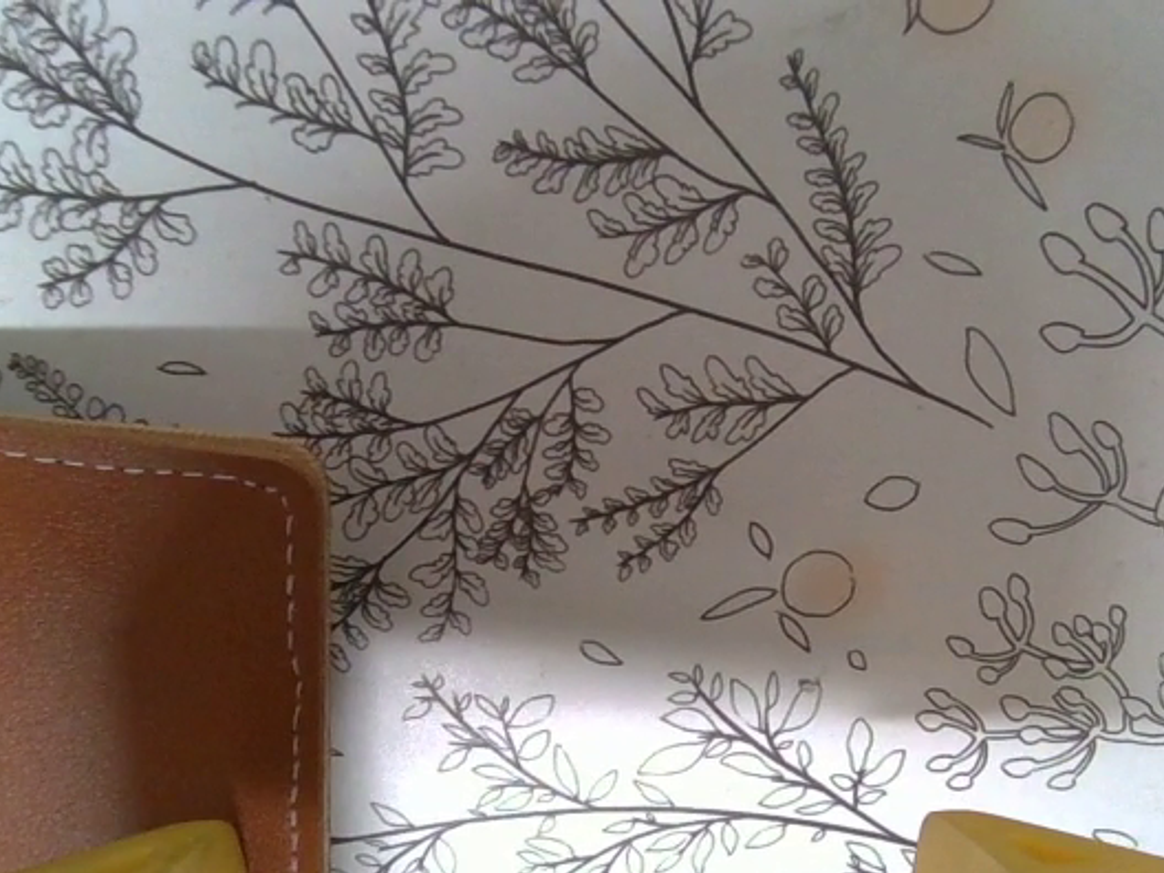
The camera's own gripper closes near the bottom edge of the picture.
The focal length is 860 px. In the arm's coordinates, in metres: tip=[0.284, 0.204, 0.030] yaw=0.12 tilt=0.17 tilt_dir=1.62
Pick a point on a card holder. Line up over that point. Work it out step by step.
Card holder: at (91, 596)
Going straight down, the gripper lands at: (577, 766)
Error right in the image ≈ -0.050 m
Error up in the image ≈ 0.030 m
Image right, in the arm's axes = (cos(yaw), sin(yaw)) = (cos(0.12), sin(0.12)) = (0.993, 0.120)
Image up, in the arm's axes = (-sin(yaw), cos(yaw)) = (-0.120, 0.993)
Move = error right × image right + error up × image up = -0.050 × (0.993, 0.120) + 0.030 × (-0.120, 0.993) = (-0.053, 0.024) m
New position = tip + move = (0.284, 0.204) + (-0.053, 0.024) = (0.231, 0.228) m
Length of the move = √((-0.053)² + 0.024²) = 0.058 m
Lined up to begin with (within 0.02 m)? 0.058 ≥ 0.02, so no
